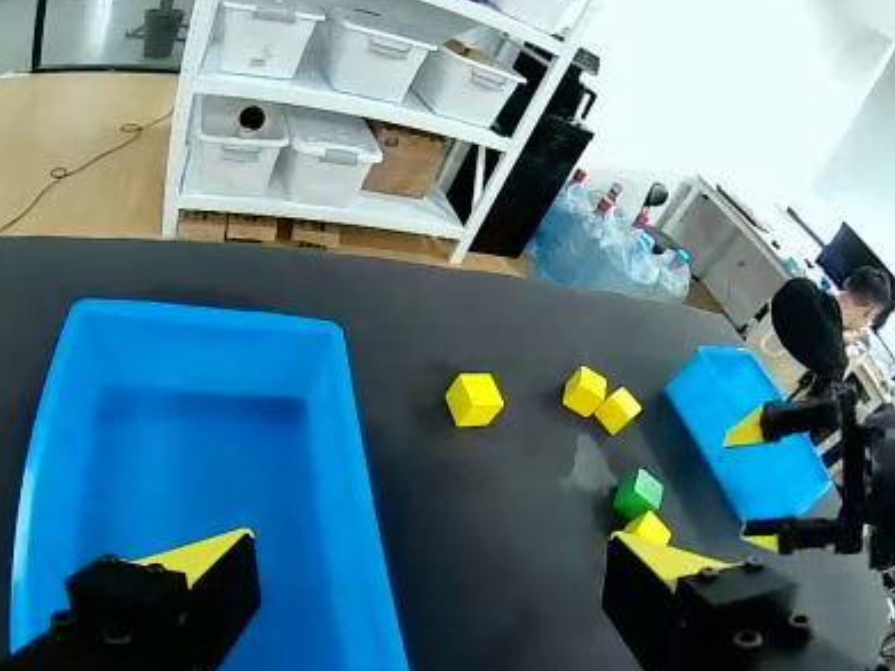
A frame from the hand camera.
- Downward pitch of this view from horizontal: 38°
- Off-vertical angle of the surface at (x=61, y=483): 3°
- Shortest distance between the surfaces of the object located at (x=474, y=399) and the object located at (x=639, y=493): 5.0 inches
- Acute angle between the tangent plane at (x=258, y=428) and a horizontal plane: 1°
